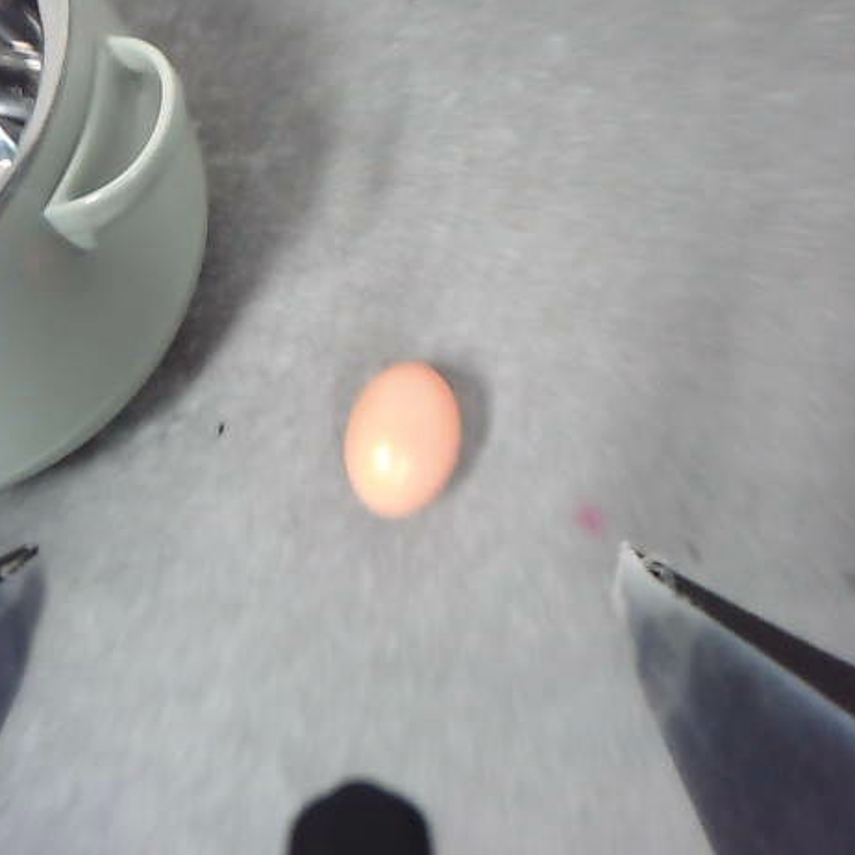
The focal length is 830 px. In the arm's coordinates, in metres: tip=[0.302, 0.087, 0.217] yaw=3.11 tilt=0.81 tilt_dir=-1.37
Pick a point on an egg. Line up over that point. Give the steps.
Egg: pixel (400, 439)
Where the gripper would land: (476, 706)
Error right in the image ≈ -0.019 m
Error up in the image ≈ 0.089 m
Image right, in the arm's axes = (cos(yaw), sin(yaw)) = (cos(3.11), sin(3.11)) = (-1.000, 0.032)
Image up, in the arm's axes = (-sin(yaw), cos(yaw)) = (-0.032, -1.000)
Move = error right × image right + error up × image up = -0.019 × (-1.000, 0.032) + 0.089 × (-0.032, -1.000) = (0.016, -0.090) m
New position = tip + move = (0.302, 0.087) + (0.016, -0.090) = (0.318, -0.003) m
Distance to move = √(0.016² + (-0.090)²) = 0.091 m
Lined up already (within 0.02 m)? 0.091 ≥ 0.02, so no
